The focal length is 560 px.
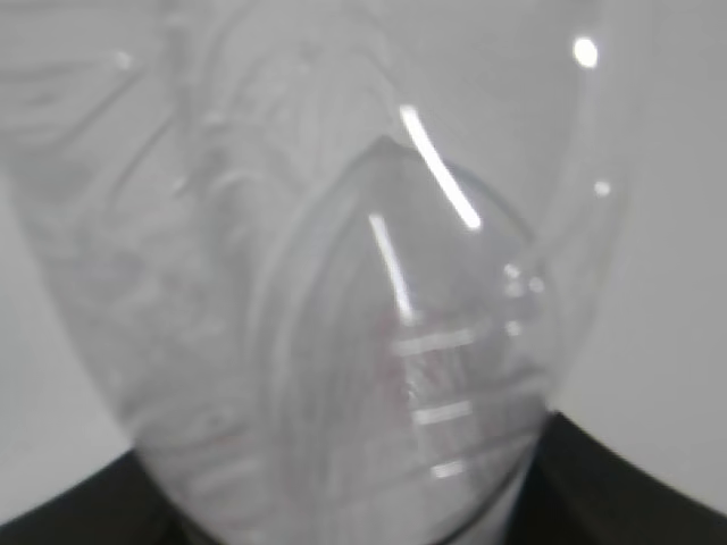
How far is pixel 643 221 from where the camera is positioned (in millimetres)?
313

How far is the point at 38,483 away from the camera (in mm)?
291

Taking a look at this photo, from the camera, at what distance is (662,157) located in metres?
0.32

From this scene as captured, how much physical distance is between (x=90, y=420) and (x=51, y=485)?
0.04m

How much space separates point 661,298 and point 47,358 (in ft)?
1.08

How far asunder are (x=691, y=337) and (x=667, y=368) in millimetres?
22

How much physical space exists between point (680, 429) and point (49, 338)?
0.33 metres

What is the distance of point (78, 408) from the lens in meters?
0.31

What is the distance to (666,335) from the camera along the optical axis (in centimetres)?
29.0

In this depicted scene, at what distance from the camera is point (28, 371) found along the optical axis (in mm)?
288

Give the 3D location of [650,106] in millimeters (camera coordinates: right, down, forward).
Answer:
(167, -86, 331)

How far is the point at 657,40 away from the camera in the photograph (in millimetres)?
339

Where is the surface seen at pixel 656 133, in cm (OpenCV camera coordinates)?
(16.8, -6.9, 32.6)

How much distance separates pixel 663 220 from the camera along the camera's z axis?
0.31 metres
